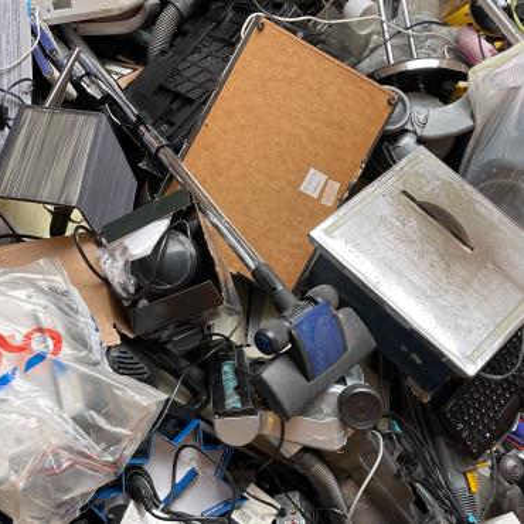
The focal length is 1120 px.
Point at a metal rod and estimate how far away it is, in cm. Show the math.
Location: (196, 191)
Endpoints: (82, 55), (289, 310)
Span in the image = √((289 - 82)² + (310 - 55)²) = 328 px
Actual span ≈ 64.0 cm
Depth = focal length · actual span / span in the image = 1120 · 64.0 / 328 = 218.5 cm
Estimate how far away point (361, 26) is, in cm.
258.0
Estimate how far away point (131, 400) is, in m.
1.929
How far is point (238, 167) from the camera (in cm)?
231.6
